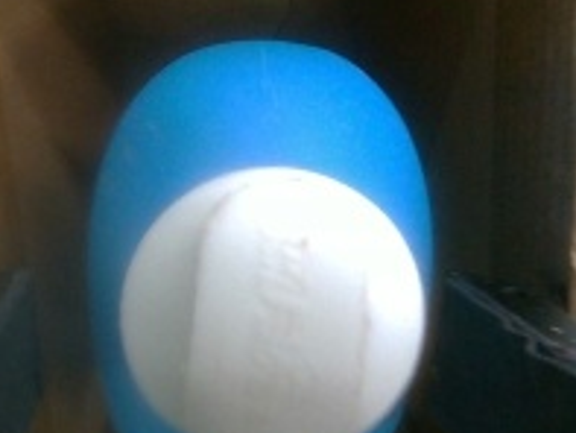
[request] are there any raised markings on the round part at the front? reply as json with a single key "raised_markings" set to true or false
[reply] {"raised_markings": true}
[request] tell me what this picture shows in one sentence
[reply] a blurry close-up of a rounded blue bottle with a round white cap, with brown surfaces around it.
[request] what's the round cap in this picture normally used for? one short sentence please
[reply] it closes the container so the contents don't spill out.
[request] What's the camera depth reading for the bottle @ x=261, y=106? Roughly is fine.
[reply] Approx. 87 mm
[request] quick q: the white cap @ x=270, y=314 under 100 mm from the cam? Yes or no?
[reply] Yes
